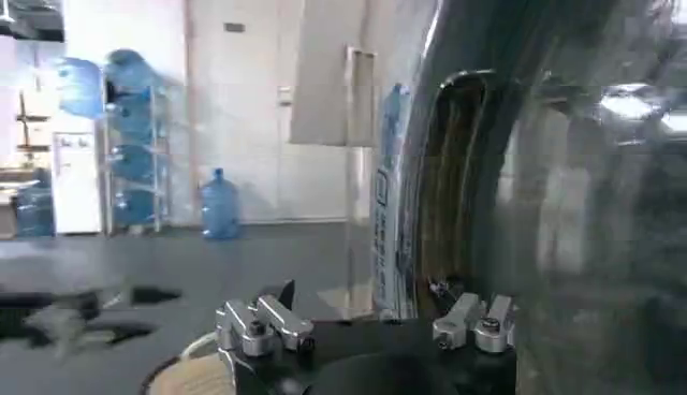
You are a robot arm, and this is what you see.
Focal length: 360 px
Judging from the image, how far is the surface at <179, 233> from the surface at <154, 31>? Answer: Approximately 168.0 cm
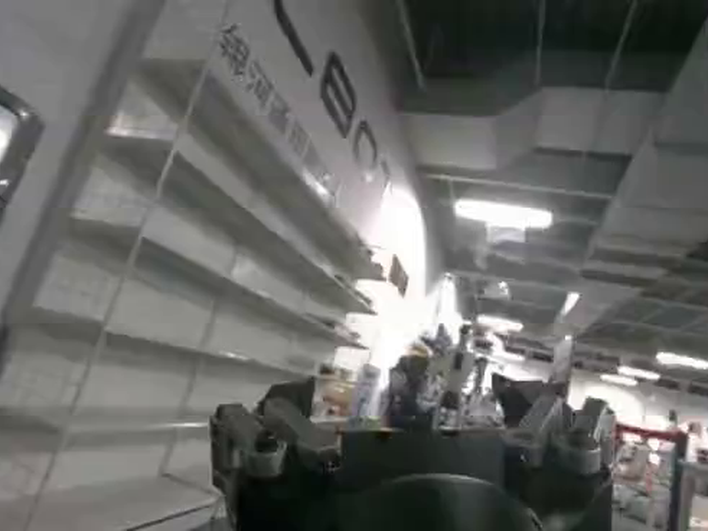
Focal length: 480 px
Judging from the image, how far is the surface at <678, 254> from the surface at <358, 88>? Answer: Approximately 540.8 cm
